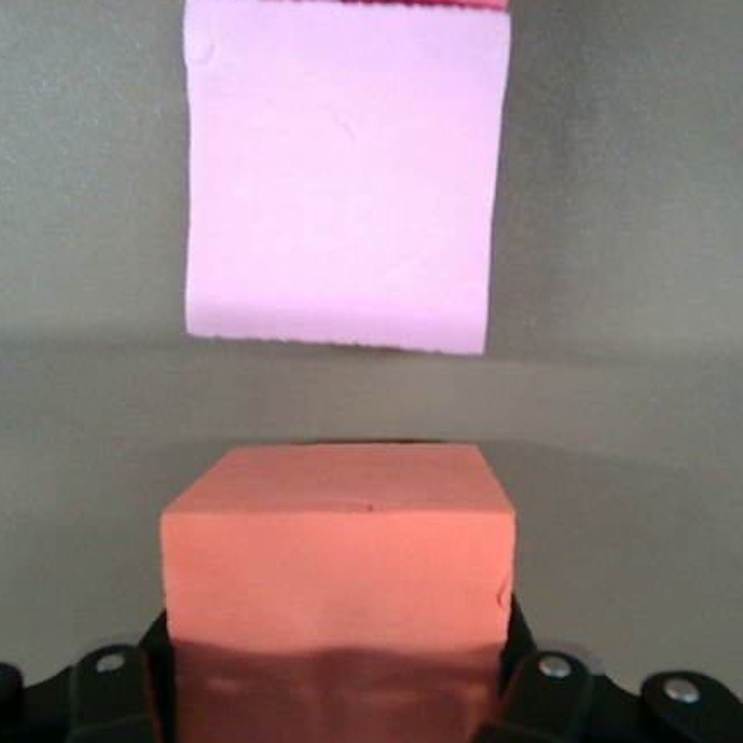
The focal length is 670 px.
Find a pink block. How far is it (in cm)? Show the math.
Position in the image: (345, 119)
Edge pixels: (330, 342), (349, 3)
Size in the image = sqrt((349 - 330)^2 + (342 - 3)^2) = 340 px
True size: about 6.7 cm
Depth = focal length * true size / size in the image = 670 * 6.7 / 340 = 13.2 cm
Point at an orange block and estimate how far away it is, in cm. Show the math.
Position in the image: (338, 575)
Edge pixels: (167, 608), (508, 608)
Size in the image = 508 - 167 = 341 px
True size: about 6.1 cm
Depth = focal length * true size / size in the image = 670 * 6.1 / 341 = 12.0 cm
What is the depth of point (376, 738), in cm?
12.1
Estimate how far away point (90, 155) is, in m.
0.180
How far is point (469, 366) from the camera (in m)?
0.186
